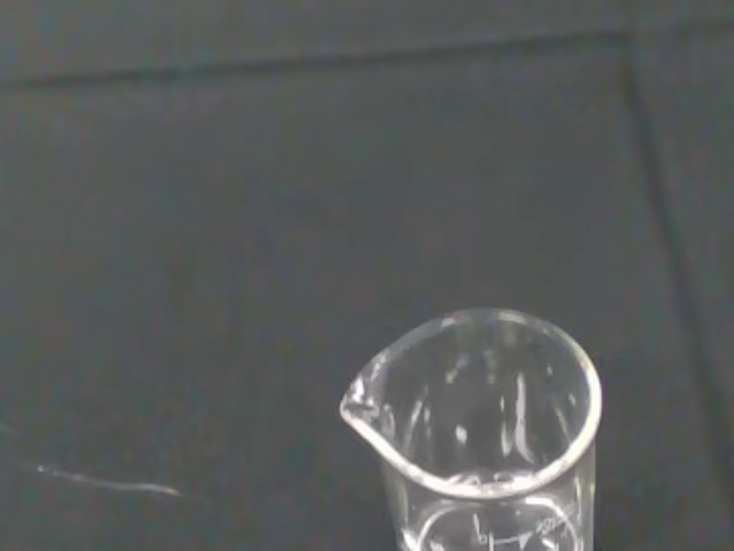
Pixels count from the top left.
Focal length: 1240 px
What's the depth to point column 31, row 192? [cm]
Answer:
59.5 cm or so.
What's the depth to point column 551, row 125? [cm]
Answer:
58.8 cm or so.
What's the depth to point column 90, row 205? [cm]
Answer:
58.5 cm or so.
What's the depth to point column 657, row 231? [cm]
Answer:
52.9 cm or so.
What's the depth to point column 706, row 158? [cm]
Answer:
55.8 cm or so.
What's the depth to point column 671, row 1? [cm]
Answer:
64.6 cm or so.
